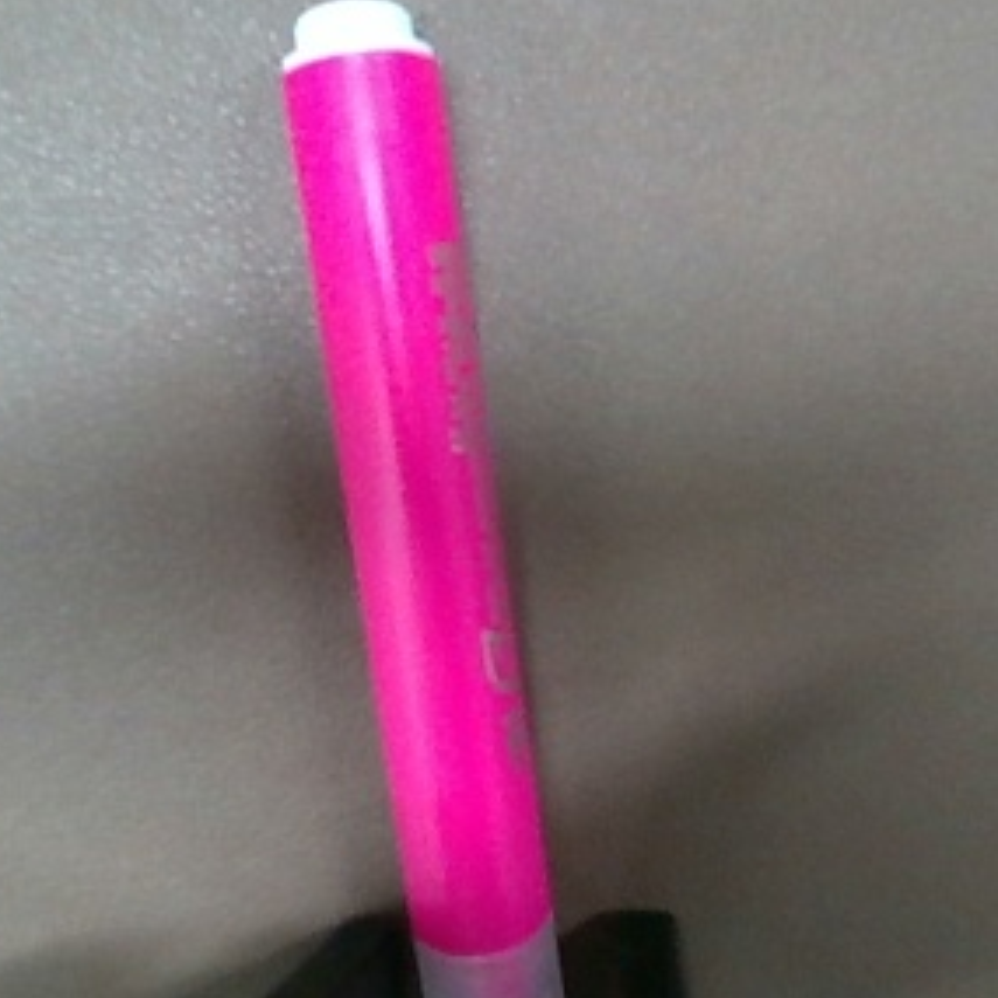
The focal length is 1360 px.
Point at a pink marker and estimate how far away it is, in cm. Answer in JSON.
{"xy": [365, 106], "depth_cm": 12.1}
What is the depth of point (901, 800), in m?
0.15
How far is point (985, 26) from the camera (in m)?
0.14
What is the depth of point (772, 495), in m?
0.14
